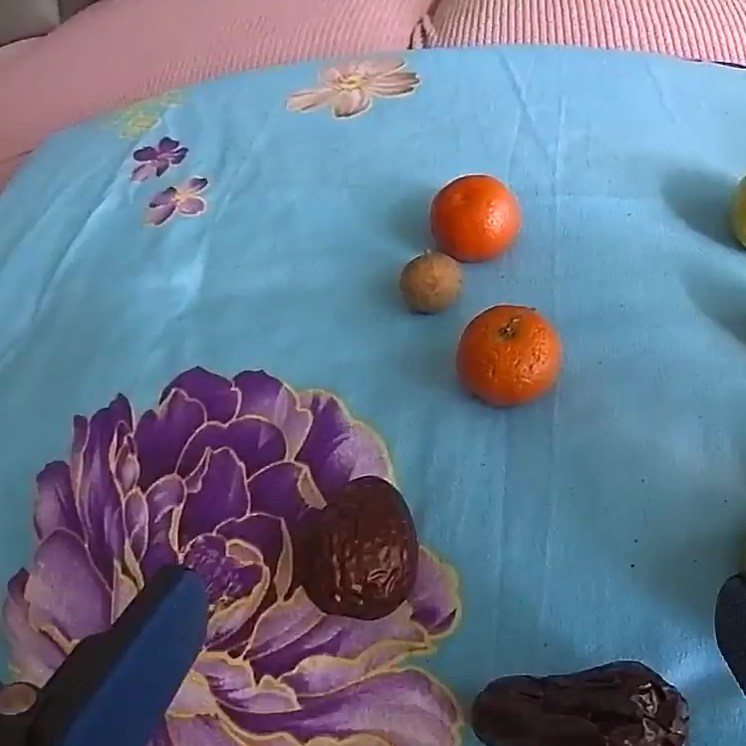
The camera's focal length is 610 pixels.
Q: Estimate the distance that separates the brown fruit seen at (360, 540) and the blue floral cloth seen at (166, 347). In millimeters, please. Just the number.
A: 146
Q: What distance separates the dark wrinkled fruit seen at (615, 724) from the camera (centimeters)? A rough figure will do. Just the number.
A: 13
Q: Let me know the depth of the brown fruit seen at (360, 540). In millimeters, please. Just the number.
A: 165
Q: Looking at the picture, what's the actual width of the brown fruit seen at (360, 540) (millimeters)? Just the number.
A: 39
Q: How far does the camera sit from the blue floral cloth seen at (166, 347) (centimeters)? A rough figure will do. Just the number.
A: 25
